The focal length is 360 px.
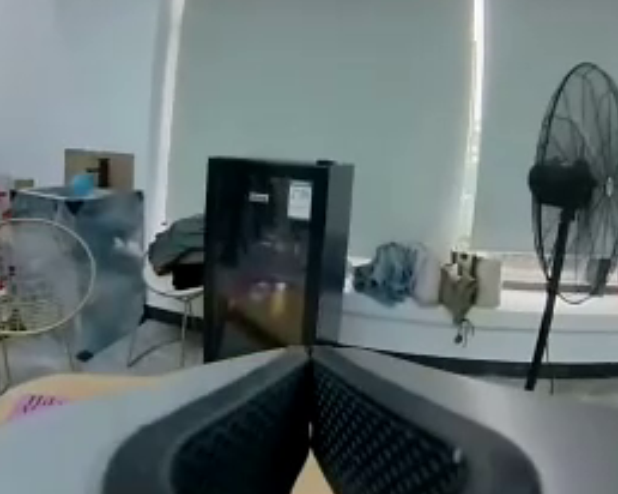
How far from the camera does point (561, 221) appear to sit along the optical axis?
3.692 feet

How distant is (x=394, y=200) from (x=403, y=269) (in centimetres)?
38.0

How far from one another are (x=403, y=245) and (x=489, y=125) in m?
0.796

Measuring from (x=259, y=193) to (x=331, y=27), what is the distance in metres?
1.283

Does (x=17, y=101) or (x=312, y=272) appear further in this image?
(x=17, y=101)

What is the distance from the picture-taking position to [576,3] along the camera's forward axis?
142.2 cm

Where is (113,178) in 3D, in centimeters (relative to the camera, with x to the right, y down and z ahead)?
(-116.2, -37.2, 196.2)

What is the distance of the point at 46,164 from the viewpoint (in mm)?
2118

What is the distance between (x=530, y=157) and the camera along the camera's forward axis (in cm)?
171.5

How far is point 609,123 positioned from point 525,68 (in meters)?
0.548

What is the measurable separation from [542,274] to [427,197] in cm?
82.3

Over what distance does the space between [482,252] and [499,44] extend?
1.138 metres

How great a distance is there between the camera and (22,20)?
1921 mm

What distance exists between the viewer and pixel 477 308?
1.720m

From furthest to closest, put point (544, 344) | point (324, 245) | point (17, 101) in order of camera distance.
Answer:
point (17, 101) > point (544, 344) > point (324, 245)

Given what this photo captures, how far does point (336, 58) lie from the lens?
69.89 inches

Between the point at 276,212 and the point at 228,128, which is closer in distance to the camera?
the point at 276,212

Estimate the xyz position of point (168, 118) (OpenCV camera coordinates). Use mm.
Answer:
(-865, -762, 2020)

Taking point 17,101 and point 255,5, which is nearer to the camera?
point 255,5

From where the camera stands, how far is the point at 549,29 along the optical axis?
150.4 centimetres

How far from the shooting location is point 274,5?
1755 mm

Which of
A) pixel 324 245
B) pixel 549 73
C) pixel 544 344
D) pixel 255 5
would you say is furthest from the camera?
pixel 255 5

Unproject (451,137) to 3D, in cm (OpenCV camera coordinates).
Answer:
(76.2, -55.9, 177.6)
